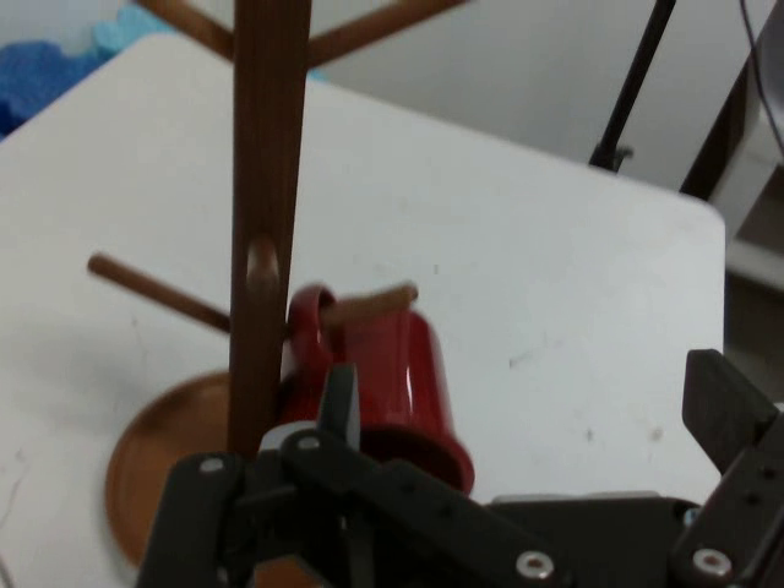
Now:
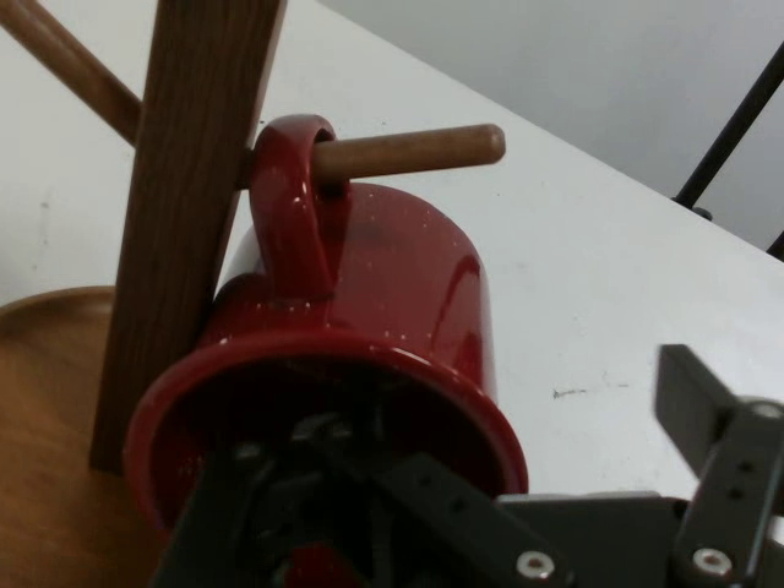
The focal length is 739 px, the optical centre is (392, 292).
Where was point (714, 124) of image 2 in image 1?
[628, 61]
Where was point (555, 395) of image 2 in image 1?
[511, 363]
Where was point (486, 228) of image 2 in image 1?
[442, 244]
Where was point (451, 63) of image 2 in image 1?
[390, 58]
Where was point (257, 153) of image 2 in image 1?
[291, 325]
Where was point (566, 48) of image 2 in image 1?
[486, 25]
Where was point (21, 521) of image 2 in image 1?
hidden
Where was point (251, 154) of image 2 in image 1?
[288, 327]
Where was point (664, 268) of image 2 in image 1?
[583, 236]
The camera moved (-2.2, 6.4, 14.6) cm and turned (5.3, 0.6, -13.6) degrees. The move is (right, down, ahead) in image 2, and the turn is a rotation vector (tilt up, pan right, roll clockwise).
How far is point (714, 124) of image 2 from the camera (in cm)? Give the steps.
Same point in image 1: (628, 61)
Lens distortion: small
With the camera's turn undone = (628, 61) rotated by (-5.3, -0.6, 13.6) degrees = (653, 193)
Parallax in y = 193 - 124 = 69 px
Pixels from centre = 193 - 292 = -99 px
Depth = (focal length * move down - pixels from centre * move ahead) / parallax = (739 * 6.4 - (-99) * 14.6) / 69 = (4729.6 - (-1445.4)) / 69 = 6175 / 69 = 89.5 cm
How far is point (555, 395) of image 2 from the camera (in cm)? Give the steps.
Same point in image 1: (511, 363)
Lens distortion: small
With the camera's turn undone = (511, 363) rotated by (-5.3, -0.6, 13.6) degrees = (476, 458)
Parallax in x = 476 - 555 = -79 px
Pixels from centre = 476 - 392 = 84 px
Depth = (focal length * move right - pixels from centre * move ahead) / parallax = (739 * (-2.2) - 84 * 14.6) / (-79) = (-1625.8 - 1226.4) / (-79) = -2852.2 / (-79) = 36.1 cm
